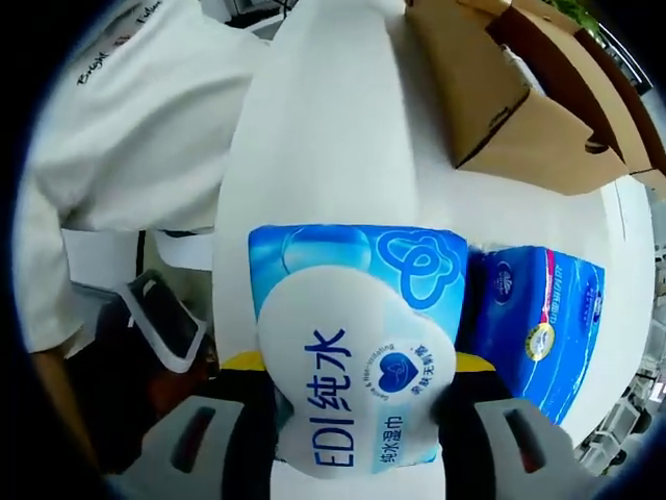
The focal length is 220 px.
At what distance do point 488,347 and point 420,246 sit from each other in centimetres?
8.0

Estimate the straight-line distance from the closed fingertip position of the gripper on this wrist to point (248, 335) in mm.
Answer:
82

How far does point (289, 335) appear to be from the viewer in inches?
2.58

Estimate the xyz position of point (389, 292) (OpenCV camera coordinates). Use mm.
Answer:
(12, 12, 67)

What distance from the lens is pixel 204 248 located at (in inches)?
9.63

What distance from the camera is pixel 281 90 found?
14.8 cm

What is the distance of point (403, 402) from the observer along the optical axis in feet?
0.203

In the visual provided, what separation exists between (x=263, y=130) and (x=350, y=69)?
0.328 ft

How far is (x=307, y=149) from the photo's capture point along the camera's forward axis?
0.142m

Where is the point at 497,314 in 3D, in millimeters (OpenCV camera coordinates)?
(82, 34, 99)

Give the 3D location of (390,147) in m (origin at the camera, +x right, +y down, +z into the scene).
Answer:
(0.029, -0.076, 0.142)

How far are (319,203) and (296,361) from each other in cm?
10.1

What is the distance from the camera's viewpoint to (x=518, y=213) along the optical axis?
0.139 meters

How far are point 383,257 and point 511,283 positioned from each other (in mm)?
76

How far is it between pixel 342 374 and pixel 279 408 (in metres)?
0.033

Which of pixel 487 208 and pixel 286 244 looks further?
pixel 487 208

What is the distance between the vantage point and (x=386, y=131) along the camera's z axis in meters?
0.144

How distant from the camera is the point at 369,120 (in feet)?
0.474

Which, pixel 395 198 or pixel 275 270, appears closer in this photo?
pixel 275 270

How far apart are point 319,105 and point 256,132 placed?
55 millimetres

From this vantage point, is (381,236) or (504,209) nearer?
(381,236)

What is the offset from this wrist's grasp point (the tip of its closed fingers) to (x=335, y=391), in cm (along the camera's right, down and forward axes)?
(-1.6, -1.0, -6.5)

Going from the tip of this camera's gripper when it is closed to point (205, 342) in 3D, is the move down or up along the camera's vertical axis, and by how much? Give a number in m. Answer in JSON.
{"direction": "down", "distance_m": 0.201}

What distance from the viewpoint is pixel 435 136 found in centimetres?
14.3

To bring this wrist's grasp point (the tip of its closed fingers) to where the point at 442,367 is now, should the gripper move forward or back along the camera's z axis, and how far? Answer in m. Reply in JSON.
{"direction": "back", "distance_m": 0.062}
